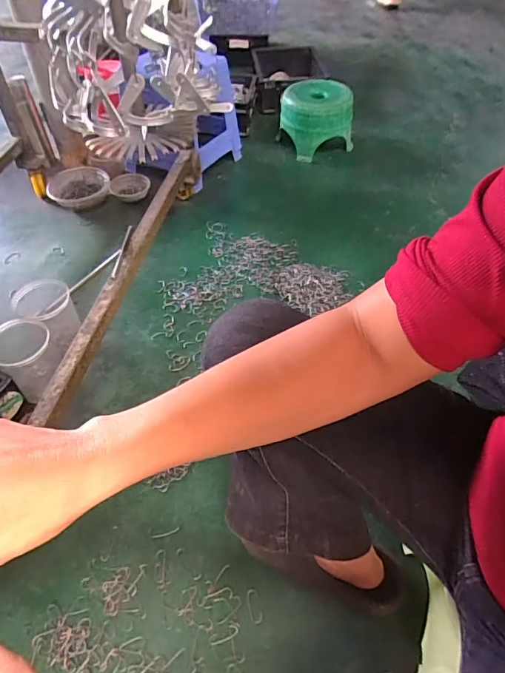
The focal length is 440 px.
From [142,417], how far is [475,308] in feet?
0.690

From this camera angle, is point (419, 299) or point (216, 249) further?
point (216, 249)

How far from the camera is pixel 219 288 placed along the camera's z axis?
3.415 feet

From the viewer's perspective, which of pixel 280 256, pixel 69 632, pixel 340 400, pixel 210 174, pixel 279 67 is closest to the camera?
pixel 340 400

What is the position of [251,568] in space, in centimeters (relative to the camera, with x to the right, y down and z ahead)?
(-0.2, 34.2, 65.4)

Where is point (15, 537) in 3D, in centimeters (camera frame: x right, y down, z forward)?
(-12.1, 10.2, 22.7)

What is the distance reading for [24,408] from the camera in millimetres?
805

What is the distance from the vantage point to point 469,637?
39.6cm

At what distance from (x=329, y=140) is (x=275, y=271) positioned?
0.603 meters

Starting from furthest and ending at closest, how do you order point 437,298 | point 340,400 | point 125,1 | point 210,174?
point 210,174 → point 125,1 → point 340,400 → point 437,298

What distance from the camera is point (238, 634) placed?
600 mm

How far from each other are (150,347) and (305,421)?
2.169ft

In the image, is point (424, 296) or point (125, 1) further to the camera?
point (125, 1)

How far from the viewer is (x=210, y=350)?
41.2cm

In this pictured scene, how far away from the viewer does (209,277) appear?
1066 mm

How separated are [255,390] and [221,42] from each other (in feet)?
6.602

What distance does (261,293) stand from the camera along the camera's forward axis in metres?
1.023

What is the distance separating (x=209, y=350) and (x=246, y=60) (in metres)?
2.045

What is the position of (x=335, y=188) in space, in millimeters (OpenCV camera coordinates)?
(245, -441, 1321)

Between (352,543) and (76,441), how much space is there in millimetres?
418

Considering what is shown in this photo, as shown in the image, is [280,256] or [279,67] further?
[279,67]

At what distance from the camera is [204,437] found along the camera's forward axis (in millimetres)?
281

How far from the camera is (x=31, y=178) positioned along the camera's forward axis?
127.5cm
